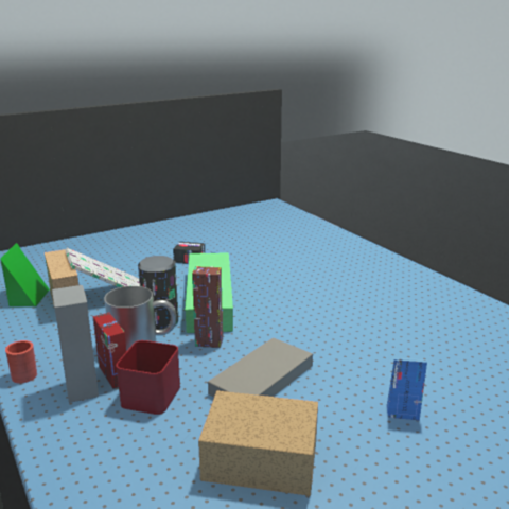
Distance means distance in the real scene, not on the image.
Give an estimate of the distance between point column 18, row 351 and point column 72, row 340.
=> 15.3 centimeters
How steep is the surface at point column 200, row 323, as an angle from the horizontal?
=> 90°
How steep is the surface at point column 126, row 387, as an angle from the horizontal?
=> 90°
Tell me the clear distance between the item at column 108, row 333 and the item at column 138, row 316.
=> 1.4 centimeters
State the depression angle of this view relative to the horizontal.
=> 23°
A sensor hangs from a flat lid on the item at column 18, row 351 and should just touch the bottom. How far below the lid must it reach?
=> 4.6 centimeters
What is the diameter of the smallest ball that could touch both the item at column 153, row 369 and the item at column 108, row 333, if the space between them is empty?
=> 0.8 centimeters
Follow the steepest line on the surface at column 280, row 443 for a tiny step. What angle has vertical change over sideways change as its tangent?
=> 0°
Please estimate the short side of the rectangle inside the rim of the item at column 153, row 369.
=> 6.7 centimeters
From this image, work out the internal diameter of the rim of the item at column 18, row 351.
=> 3.4 centimeters
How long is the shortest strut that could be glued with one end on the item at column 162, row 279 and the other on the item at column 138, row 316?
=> 1.5 centimeters
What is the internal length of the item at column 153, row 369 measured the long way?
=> 7.6 centimeters
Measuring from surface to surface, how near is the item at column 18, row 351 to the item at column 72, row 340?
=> 5.1 centimeters
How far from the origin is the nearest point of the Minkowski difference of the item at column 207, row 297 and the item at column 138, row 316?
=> 3.1 centimeters
